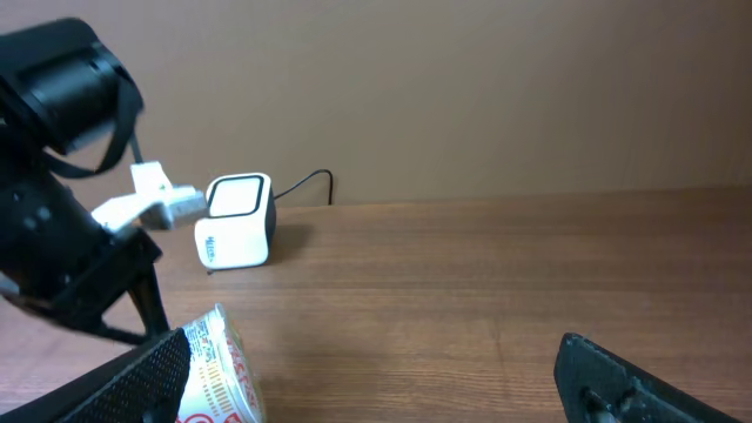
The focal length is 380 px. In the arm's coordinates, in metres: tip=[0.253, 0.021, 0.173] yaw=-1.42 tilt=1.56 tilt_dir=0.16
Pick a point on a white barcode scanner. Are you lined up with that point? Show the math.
White barcode scanner: pixel (236, 230)
Spot straight below the gripper: below the image
Error right in the image ~ -0.184 m
Error up in the image ~ 0.341 m
Image right, in the arm's axes = (cos(yaw), sin(yaw)) = (cos(-1.42), sin(-1.42)) = (0.150, -0.989)
Image up, in the arm's axes = (-sin(yaw), cos(yaw)) = (0.989, 0.150)
Move = error right * image right + error up * image up = -0.184 * (0.150, -0.989) + 0.341 * (0.989, 0.150) = (0.310, 0.233) m
Goal = tip + move = (0.253, 0.021) + (0.310, 0.233) = (0.563, 0.254) m
Length of the move = sqrt(0.310**2 + 0.233**2) = 0.388 m
Lined up (within 0.02 m)? 0.388 >= 0.02, so no
